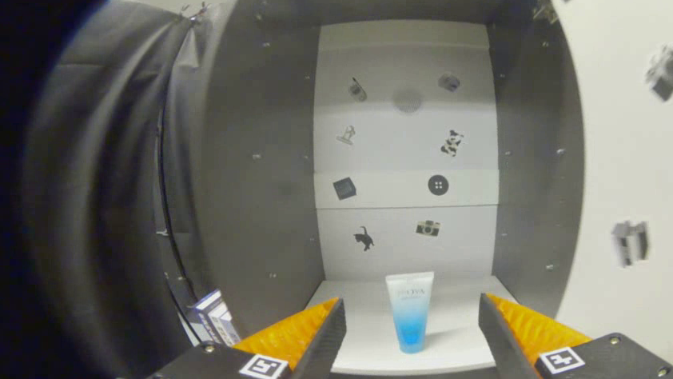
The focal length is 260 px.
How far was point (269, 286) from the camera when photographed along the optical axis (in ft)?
0.984

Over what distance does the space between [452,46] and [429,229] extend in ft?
1.416

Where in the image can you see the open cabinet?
(258,165)

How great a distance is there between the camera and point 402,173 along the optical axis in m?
0.465

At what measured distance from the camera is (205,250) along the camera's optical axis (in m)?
0.205

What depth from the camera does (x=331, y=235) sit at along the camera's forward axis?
0.501m

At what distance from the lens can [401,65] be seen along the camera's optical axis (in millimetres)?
455

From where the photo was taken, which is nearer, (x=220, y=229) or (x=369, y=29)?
(x=220, y=229)

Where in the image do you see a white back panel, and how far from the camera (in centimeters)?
(406,141), 46.2 centimeters

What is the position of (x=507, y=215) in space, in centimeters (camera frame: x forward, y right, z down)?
(36.9, 28.4, 5.0)

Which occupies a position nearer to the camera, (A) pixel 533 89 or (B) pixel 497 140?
(A) pixel 533 89

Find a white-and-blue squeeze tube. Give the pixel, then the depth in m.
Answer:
[410, 310], 0.240 m

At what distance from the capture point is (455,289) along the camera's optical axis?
1.260 ft

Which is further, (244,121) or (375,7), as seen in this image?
(375,7)

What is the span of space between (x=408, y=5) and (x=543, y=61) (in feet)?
1.024

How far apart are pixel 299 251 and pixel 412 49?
0.482 m

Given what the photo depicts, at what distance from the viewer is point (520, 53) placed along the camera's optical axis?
10.45 inches

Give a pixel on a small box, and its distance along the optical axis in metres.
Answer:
(214, 317), 0.468 metres

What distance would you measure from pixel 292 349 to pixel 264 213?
0.239 meters

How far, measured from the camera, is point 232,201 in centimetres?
25.2

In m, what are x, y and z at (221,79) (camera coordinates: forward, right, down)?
(0.221, -0.123, -0.121)

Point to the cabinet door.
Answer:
(662, 165)
